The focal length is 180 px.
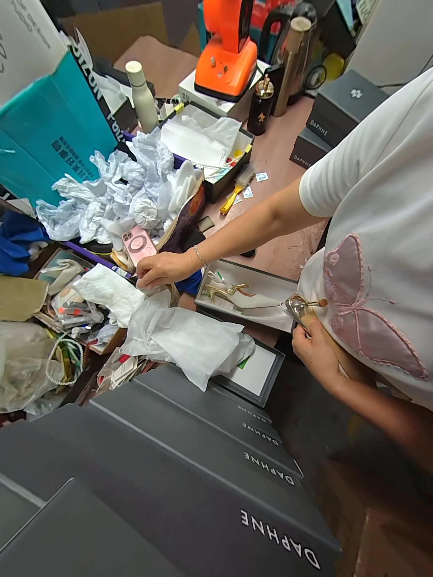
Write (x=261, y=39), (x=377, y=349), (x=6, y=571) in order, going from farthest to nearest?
(x=261, y=39) > (x=377, y=349) > (x=6, y=571)

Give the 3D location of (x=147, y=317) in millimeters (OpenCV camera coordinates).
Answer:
(-171, 72, 453)

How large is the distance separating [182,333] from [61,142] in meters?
0.55

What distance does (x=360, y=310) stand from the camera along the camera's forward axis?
257 millimetres

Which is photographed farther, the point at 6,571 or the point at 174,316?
the point at 174,316

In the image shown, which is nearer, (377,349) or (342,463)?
(377,349)

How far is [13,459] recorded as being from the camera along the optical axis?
12.9cm

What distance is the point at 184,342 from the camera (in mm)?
473

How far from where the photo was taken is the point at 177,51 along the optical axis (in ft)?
2.94

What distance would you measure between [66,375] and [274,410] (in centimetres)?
124.1

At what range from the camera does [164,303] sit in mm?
509

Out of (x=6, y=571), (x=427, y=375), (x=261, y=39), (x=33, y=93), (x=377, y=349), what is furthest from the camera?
(x=261, y=39)

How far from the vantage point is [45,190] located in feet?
1.51

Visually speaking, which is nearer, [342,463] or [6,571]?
[6,571]

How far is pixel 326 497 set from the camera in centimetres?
94.6

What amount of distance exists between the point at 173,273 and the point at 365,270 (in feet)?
1.09

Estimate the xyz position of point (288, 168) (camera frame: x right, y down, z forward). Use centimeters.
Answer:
(28.4, -47.5, 72.2)

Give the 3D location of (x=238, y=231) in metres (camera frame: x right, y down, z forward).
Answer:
(0.045, -0.118, 0.378)

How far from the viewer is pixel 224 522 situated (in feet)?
0.51

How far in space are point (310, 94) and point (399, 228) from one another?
104.5 cm

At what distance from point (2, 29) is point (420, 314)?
72.6cm

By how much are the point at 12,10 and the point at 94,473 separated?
0.66 meters

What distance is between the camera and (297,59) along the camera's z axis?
641mm
